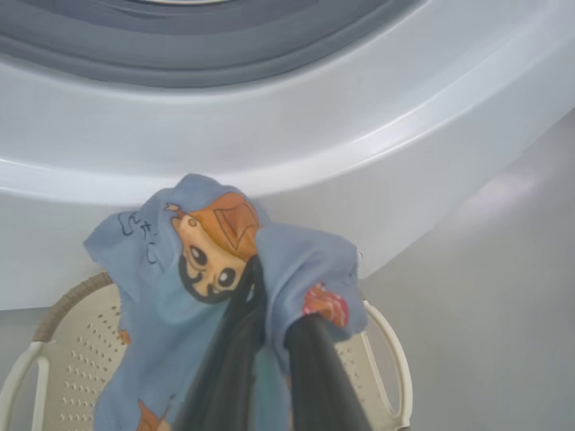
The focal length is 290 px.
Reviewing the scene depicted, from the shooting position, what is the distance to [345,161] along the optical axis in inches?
9.09

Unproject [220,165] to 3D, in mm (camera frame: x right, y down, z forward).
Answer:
(-51, -37, 220)

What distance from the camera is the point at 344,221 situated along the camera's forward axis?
0.981 feet

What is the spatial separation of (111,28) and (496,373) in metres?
0.66

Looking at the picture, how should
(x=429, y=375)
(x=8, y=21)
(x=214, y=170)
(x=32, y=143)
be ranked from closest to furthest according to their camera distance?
1. (x=8, y=21)
2. (x=32, y=143)
3. (x=214, y=170)
4. (x=429, y=375)

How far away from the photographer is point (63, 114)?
16.0 cm

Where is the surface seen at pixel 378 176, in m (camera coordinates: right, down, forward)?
(0.073, -0.032, 0.248)

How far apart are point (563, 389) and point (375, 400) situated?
480 millimetres

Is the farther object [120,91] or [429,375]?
[429,375]

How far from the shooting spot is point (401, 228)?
1.151ft

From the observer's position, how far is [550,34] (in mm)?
174

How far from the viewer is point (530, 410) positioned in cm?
45.4

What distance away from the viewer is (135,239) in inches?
5.13

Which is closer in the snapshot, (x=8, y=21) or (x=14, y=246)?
(x=8, y=21)

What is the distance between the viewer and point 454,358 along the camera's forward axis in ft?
1.55

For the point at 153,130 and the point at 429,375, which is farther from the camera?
the point at 429,375

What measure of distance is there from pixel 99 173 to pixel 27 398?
0.19 meters

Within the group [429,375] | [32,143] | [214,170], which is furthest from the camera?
[429,375]

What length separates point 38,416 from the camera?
206mm

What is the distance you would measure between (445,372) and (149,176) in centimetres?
50.7

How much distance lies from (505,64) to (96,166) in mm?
270

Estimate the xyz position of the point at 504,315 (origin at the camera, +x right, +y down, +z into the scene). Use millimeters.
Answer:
(415, 191, 561)

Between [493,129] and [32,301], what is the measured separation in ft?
1.48
